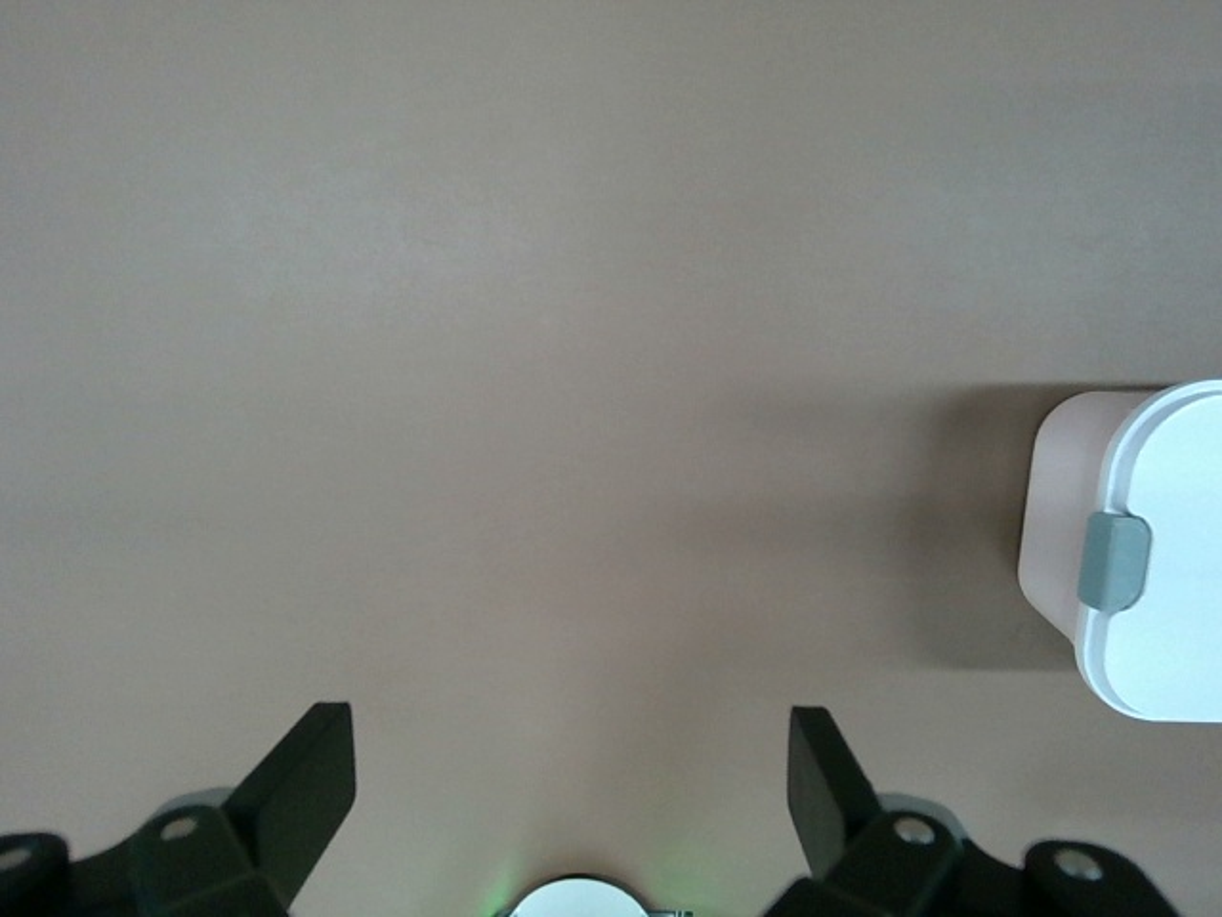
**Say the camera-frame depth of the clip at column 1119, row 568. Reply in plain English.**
The clip at column 1119, row 568 has a depth from the camera of 18.7in.

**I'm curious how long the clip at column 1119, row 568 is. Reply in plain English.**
Lengthwise, the clip at column 1119, row 568 comes in at around 2.7in.

